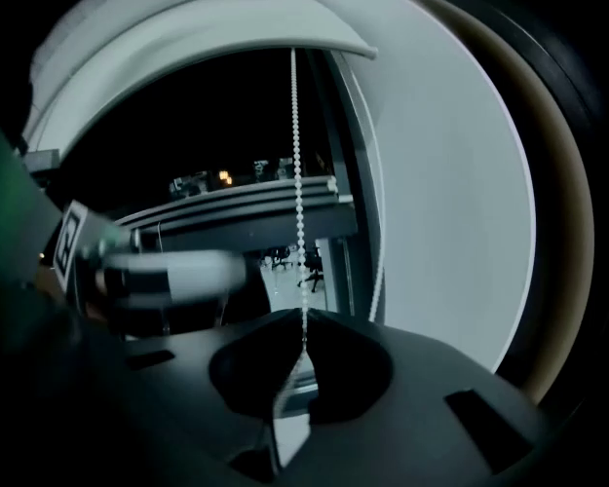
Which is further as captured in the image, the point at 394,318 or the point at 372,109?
the point at 394,318

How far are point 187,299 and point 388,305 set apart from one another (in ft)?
1.170

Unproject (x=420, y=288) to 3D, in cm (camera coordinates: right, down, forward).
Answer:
(19.5, 7.8, 20.6)

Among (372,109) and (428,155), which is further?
(372,109)

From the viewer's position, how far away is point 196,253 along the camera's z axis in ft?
0.253

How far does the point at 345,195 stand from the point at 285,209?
0.423 ft

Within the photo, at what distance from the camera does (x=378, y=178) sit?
10.19 inches

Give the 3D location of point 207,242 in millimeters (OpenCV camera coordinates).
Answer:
(-198, -2, 267)

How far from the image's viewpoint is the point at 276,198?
27.6 cm

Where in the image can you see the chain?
(298, 187)

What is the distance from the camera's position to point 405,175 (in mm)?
195

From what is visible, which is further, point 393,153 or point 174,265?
point 393,153

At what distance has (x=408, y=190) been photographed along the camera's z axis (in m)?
0.198

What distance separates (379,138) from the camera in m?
0.223

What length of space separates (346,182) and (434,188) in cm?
17.5

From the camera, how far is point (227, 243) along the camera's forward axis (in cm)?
27.7

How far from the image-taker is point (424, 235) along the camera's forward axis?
187 mm

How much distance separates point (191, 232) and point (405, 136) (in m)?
0.424
